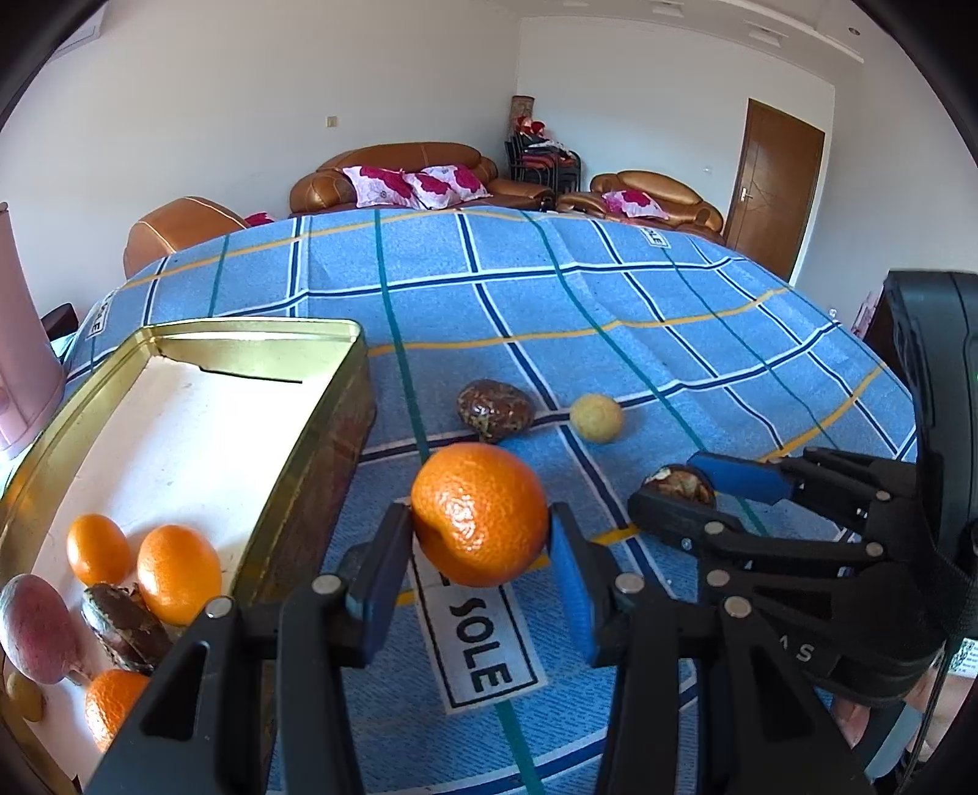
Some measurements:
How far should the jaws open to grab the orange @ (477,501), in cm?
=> 4.0 centimetres
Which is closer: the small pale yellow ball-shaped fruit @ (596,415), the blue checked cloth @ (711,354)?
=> the small pale yellow ball-shaped fruit
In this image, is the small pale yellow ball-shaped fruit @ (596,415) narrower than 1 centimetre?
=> nope
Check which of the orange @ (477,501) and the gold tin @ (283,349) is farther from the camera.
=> the gold tin
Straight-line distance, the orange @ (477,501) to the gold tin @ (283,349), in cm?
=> 15.9 centimetres
